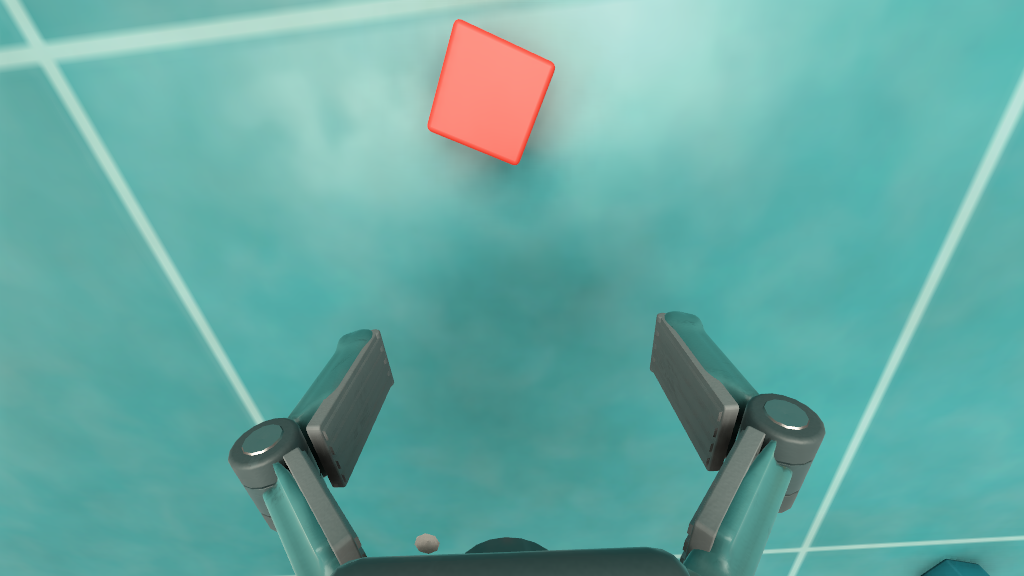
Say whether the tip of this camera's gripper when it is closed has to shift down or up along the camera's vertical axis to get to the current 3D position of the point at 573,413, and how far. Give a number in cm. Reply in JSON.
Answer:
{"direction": "down", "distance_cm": 6.0}

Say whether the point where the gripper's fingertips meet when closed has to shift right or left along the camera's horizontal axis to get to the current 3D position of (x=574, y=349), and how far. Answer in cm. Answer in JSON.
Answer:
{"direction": "right", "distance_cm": 3.4}

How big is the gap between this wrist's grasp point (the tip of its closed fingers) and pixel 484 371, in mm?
96

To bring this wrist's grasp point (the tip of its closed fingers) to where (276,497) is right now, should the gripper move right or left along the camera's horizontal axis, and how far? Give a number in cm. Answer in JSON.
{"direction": "left", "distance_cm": 5.5}

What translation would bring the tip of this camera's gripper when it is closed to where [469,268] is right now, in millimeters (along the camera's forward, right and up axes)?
(57, -25, 32)

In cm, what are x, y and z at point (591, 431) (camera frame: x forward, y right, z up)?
(24.8, 5.4, -9.7)

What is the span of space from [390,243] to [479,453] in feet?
0.528

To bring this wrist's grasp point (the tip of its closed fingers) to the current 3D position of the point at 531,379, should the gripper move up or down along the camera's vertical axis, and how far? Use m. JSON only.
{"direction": "down", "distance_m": 0.035}

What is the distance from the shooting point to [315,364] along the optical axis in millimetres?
221

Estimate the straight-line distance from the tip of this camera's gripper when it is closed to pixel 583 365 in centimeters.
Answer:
9.9

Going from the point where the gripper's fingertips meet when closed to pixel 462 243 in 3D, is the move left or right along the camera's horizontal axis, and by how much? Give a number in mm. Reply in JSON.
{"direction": "left", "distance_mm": 27}

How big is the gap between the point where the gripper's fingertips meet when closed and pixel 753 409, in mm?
73

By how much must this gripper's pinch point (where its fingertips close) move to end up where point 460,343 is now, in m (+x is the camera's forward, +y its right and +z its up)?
(0.079, -0.032, -0.011)

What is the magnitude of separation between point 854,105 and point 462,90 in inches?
6.52

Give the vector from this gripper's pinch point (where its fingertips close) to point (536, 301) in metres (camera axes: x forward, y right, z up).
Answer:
(0.066, 0.011, 0.014)

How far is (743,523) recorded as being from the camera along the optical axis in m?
0.069

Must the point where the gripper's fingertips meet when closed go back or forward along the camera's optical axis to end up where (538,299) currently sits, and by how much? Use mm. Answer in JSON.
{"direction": "forward", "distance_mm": 66}

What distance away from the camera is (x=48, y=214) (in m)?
0.179

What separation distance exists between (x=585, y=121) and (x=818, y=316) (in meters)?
0.171

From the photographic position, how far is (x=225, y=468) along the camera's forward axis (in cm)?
26.6
